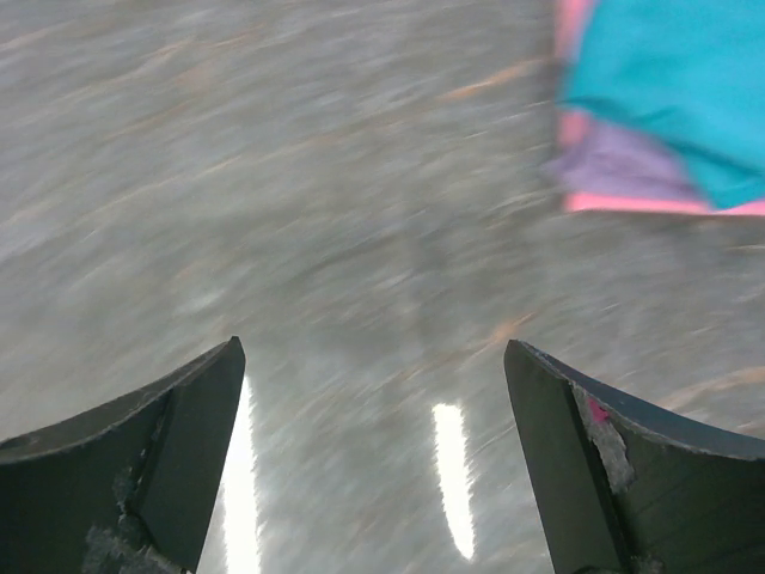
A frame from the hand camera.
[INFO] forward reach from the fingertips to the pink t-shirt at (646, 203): 15.2 cm
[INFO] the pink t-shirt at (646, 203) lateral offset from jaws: 17.3 cm to the right
